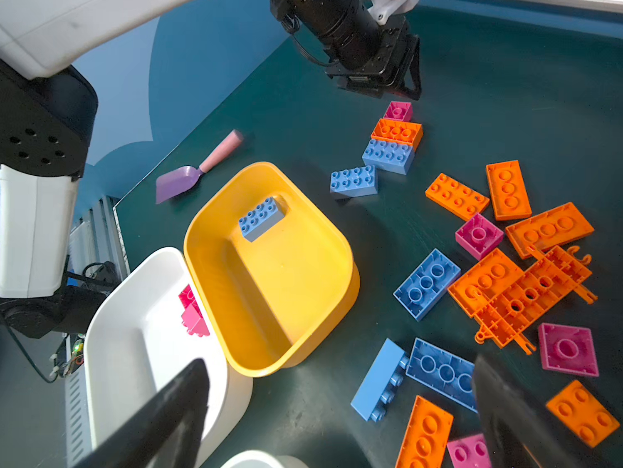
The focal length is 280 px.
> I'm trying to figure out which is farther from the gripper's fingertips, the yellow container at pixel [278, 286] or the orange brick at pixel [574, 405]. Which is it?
the yellow container
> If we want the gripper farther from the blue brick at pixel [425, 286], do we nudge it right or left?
left
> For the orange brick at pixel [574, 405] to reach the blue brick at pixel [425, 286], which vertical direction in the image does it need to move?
up
